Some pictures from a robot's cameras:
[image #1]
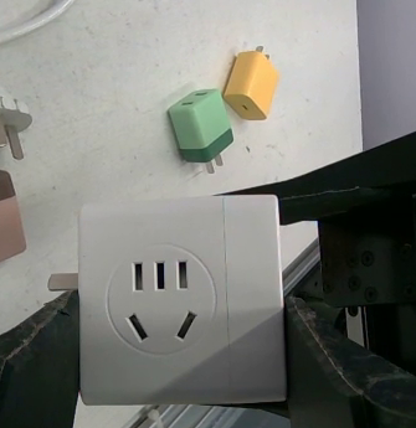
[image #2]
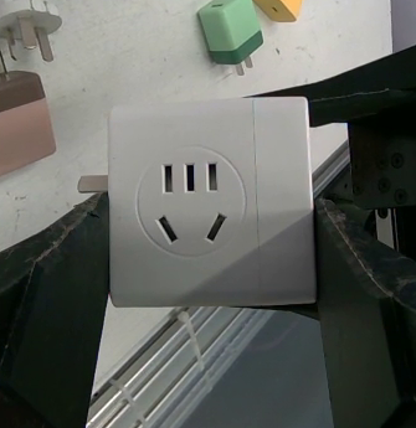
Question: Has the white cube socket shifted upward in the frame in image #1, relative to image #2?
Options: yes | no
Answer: no

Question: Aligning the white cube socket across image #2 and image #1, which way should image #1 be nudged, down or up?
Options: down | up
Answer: up

